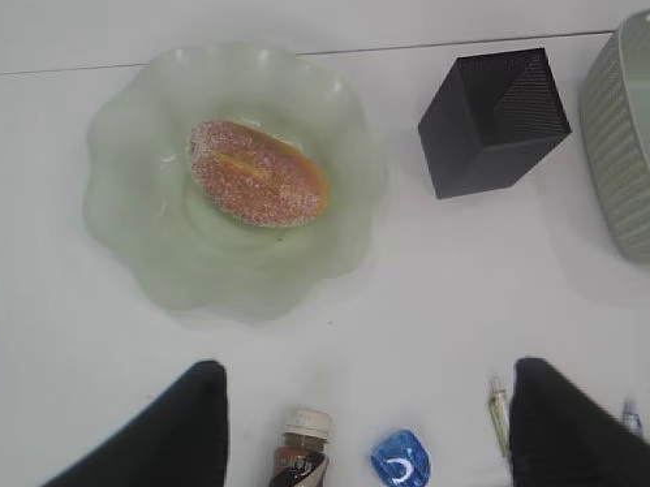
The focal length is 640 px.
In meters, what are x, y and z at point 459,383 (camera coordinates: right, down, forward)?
(0.106, 0.110, 0.502)

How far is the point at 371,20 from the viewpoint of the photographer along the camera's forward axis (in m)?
0.587

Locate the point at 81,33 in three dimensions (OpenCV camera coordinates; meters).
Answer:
(-0.202, -0.175, 0.548)

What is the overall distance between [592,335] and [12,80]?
0.515 meters

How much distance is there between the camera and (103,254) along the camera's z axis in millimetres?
499

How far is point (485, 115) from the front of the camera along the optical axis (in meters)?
0.550

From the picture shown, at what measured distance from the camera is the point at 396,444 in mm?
467

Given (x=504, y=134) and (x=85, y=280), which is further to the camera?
(x=504, y=134)

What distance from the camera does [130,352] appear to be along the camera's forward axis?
0.481m

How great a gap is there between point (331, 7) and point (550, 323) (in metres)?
0.341

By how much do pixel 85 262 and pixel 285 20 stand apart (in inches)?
10.66

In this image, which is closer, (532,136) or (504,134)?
(532,136)

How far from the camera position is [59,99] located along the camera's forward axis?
53.0cm

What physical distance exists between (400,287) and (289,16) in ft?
0.865

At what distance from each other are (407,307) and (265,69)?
8.70 inches

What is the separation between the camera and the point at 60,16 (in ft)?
1.806

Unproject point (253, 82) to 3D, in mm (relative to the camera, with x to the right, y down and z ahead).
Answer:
(-57, -128, 515)

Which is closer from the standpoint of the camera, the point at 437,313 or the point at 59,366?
the point at 59,366

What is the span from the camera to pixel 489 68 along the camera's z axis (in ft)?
1.563

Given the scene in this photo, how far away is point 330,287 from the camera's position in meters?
0.512

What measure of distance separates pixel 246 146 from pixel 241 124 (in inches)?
1.23
